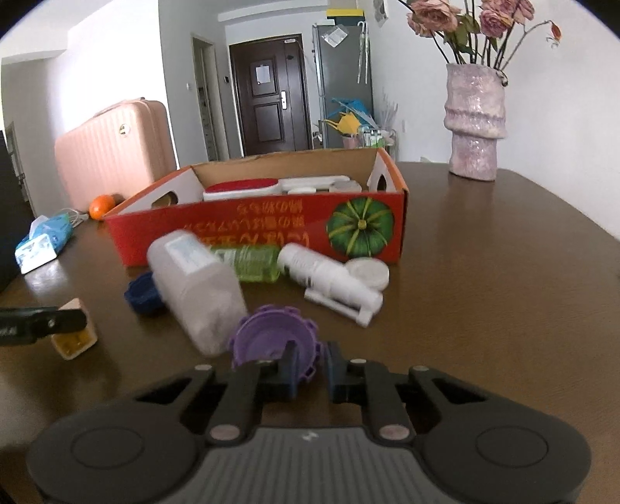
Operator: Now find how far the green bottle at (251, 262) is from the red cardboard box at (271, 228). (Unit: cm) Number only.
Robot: 3.5
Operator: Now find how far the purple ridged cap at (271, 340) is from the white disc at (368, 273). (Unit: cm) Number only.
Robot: 10.8
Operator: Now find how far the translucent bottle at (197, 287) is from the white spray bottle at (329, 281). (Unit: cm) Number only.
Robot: 9.5
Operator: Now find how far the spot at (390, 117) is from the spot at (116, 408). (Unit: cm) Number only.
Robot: 240.3
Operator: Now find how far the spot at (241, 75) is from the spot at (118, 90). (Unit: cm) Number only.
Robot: 240.2
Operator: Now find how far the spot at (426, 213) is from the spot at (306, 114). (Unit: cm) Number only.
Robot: 458.0
